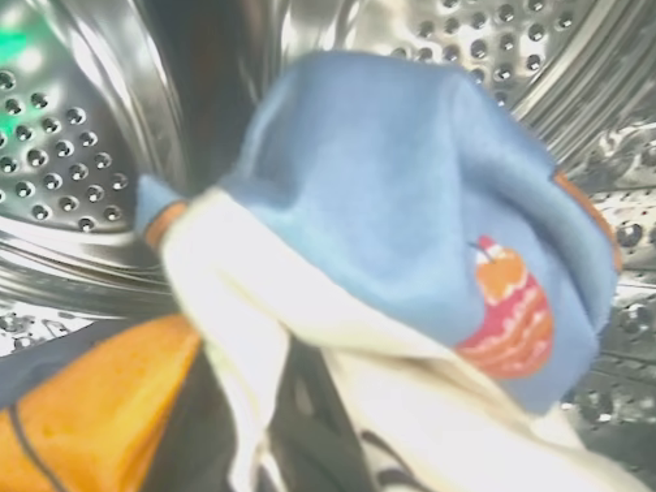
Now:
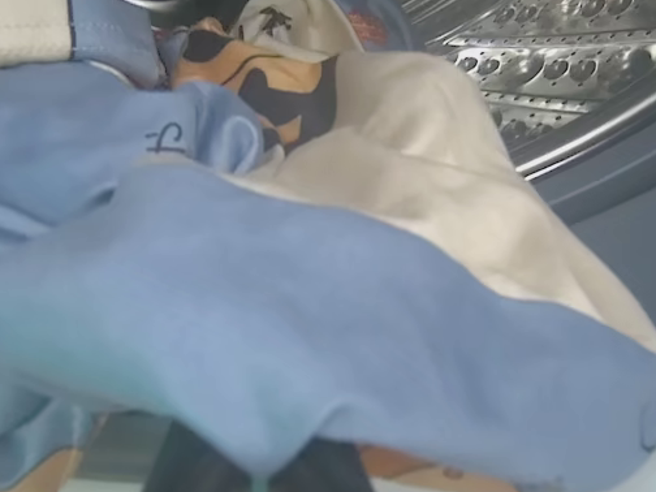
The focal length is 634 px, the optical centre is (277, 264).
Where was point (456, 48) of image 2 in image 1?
hidden
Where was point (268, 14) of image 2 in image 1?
hidden
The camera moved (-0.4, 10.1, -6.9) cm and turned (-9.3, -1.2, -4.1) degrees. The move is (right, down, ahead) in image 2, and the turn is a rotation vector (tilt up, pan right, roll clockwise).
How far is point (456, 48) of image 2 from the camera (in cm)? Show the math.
Same point in image 1: hidden, so can't triangulate
Estimated depth ≈ 42.8 cm
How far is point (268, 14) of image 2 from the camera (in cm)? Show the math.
Same point in image 1: hidden, so can't triangulate
Estimated depth ≈ 26.3 cm
